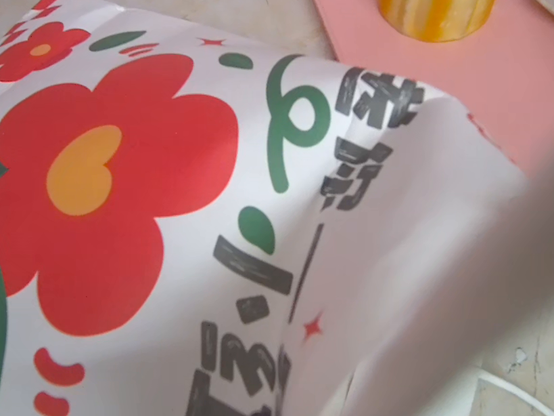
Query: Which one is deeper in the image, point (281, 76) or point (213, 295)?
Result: point (281, 76)
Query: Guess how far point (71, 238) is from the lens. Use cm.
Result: 14.0
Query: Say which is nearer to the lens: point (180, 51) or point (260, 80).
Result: point (260, 80)
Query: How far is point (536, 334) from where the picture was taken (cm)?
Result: 25.7
